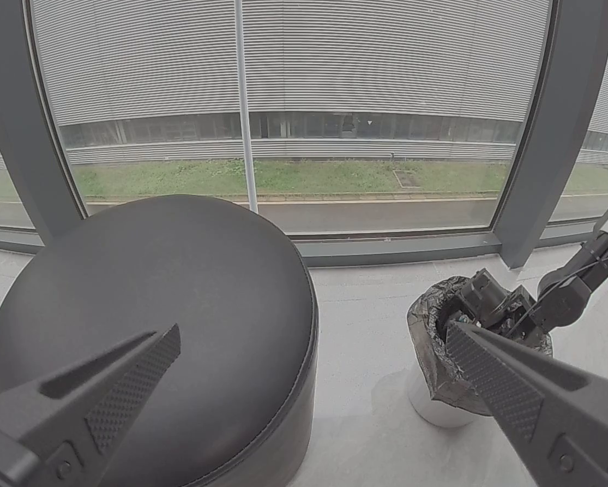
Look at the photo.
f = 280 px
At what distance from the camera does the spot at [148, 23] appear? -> In camera coordinates, the spot at [148, 23] has a depth of 481 millimeters.
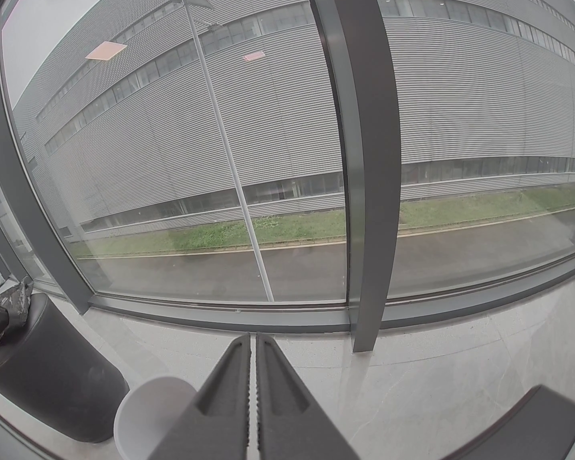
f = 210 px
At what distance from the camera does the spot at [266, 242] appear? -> In camera coordinates, the spot at [266, 242] has a depth of 629 millimeters.
